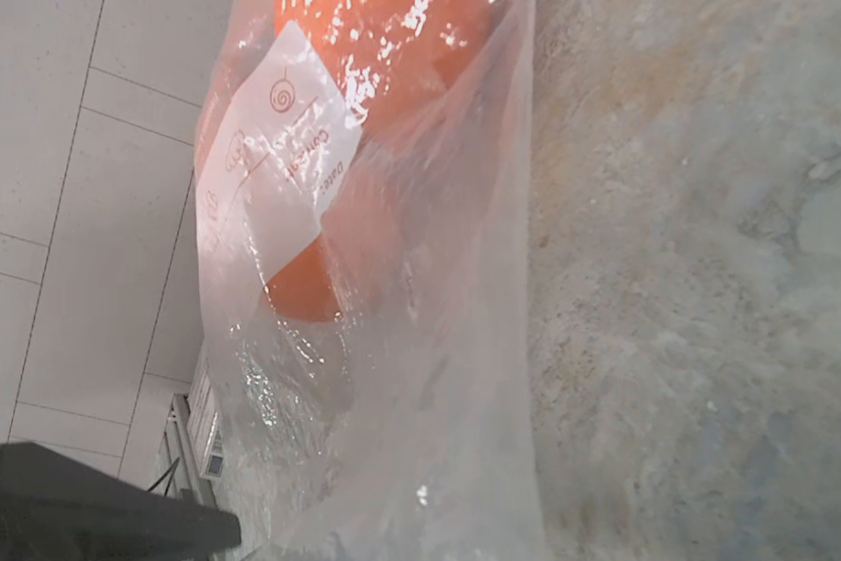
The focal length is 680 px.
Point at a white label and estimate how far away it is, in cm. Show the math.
Position in the image: (280, 154)
Edges: (239, 245), (321, 61)
Size in pixels = √((321 − 239)² + (245 − 61)²) = 201 px
Physical size ≈ 7.6 cm
Distance = focal length × physical size / size in pixels = 680 × 7.6 / 201 = 25.7 cm
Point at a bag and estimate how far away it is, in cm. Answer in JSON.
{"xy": [367, 109], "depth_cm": 24.2}
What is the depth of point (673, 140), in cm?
16.1
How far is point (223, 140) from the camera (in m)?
0.27
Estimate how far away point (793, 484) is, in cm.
11.8
